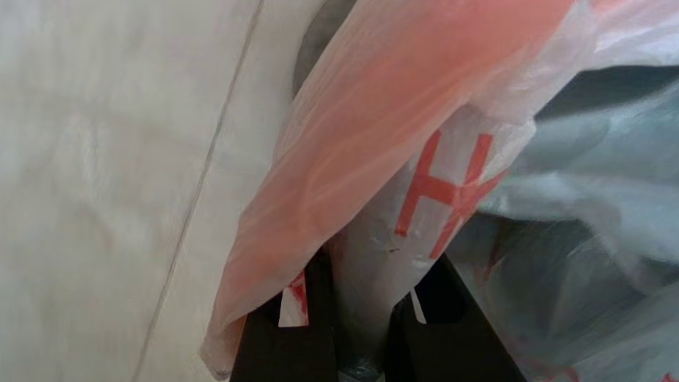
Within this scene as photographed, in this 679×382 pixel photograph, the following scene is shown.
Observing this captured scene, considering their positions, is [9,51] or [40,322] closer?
[9,51]

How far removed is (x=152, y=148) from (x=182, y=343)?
0.192 m

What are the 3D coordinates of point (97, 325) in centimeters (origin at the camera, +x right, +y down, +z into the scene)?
(-22.3, 12.4, 40.4)

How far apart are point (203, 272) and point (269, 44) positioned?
204 mm

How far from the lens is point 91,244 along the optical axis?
37.7 centimetres

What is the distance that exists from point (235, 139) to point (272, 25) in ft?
0.299

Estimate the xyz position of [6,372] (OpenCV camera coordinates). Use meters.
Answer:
(-0.314, 0.171, 0.404)

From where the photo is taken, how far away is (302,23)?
34.3 cm

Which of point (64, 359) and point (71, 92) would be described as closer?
point (71, 92)

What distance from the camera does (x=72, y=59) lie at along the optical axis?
324mm

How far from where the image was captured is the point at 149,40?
0.329 meters

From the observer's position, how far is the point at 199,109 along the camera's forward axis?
1.156 ft

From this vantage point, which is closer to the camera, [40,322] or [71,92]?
[71,92]

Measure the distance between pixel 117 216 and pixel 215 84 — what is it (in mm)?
139

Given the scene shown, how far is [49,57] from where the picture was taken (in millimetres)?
321

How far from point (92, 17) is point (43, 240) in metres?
0.188

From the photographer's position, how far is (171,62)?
337 mm

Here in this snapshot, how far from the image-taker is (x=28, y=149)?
0.341 meters

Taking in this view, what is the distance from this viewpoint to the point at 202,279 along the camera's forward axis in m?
0.405

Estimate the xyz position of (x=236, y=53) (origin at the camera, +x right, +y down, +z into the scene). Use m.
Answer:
(-0.077, -0.102, 0.343)

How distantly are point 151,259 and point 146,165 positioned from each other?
3.39 inches
